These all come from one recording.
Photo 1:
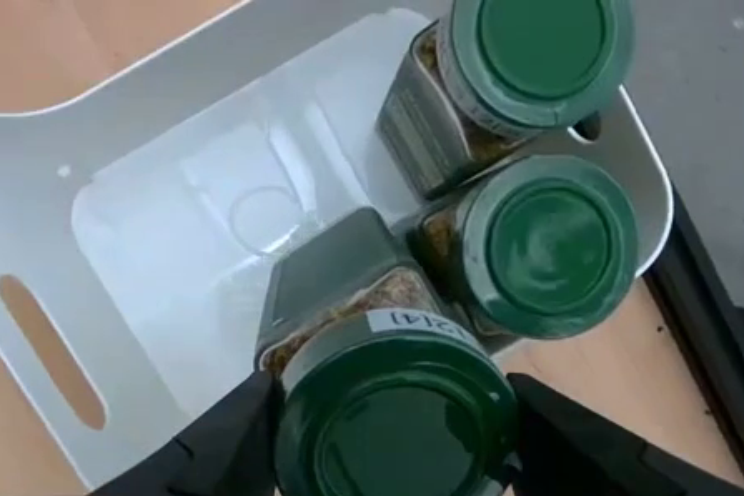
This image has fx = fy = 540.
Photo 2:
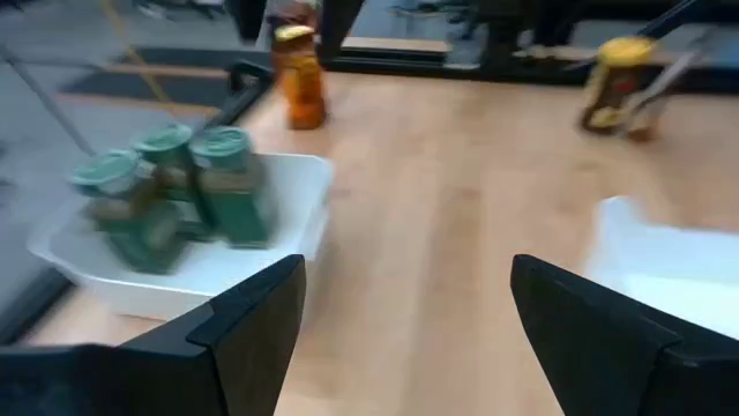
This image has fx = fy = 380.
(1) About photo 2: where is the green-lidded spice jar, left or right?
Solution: left
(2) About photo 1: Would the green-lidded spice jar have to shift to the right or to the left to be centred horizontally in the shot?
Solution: left
